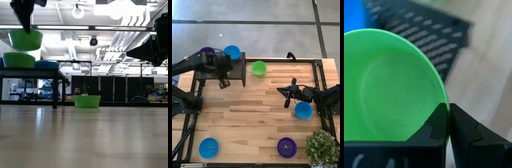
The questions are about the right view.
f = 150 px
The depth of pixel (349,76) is 5.6 in.
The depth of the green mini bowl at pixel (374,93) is 6.0 in.
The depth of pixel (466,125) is 2.8 in.
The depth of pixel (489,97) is 13.4 in.
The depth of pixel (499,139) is 2.3 in.
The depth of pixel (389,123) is 5.9 in.
